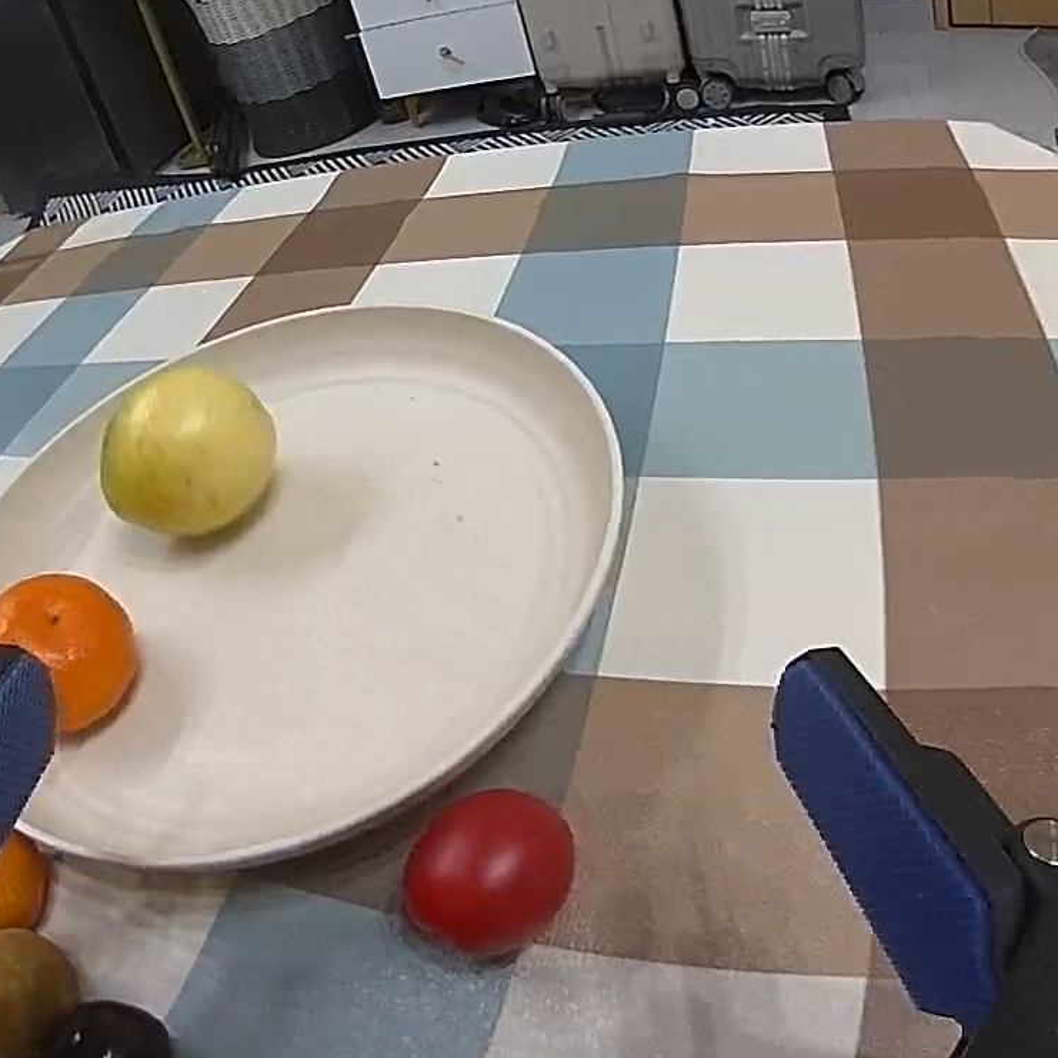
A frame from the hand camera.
Between the red tomato near (489, 873) and the big yellow-green fruit near (187, 453), the bigger one in real life is the big yellow-green fruit.
For the orange near (60, 621) versus the big yellow-green fruit near (187, 453) in the camera frame, the vertical direction is down.
Moving the big yellow-green fruit near (187, 453) over to the red tomato near (489, 873) requires a horizontal shift in the frame to the right.
Answer: to be horizontally centred in the photo, the orange near (60, 621) moves right.
